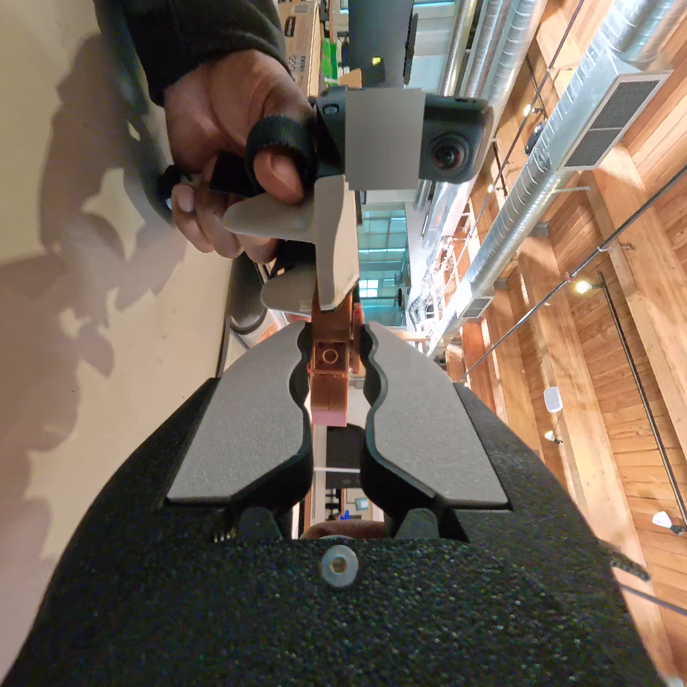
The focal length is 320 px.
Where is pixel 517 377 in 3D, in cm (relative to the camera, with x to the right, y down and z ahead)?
(256.5, 52.0, 474.4)

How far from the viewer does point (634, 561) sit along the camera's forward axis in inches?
112.24

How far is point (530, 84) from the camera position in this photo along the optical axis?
4.10 meters

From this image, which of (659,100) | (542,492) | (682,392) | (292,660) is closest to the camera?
(292,660)

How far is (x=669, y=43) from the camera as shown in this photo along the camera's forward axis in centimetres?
255.8

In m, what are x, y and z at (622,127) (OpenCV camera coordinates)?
(1.972, -1.529, 2.311)

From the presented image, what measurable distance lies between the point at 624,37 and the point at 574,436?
3.12 meters

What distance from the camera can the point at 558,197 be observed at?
3.88m

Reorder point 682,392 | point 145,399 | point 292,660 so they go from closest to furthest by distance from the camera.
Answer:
point 292,660, point 145,399, point 682,392

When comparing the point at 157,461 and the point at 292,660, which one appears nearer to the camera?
the point at 292,660

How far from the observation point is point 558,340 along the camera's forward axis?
142.88 inches

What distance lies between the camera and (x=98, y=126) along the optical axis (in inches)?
5.99

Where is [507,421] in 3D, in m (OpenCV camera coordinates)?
(2.296, 1.104, 4.491)

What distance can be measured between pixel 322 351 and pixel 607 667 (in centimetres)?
10.9

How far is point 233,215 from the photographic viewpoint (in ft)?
0.47

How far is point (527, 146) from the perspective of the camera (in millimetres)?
3253

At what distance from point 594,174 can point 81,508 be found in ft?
12.92

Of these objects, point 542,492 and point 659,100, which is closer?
point 542,492

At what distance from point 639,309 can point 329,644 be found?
10.770 feet

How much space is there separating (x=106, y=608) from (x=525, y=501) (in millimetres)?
74

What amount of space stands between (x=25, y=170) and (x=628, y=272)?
339.8 cm

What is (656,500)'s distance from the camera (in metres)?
2.69

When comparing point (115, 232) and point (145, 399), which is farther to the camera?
point (145, 399)
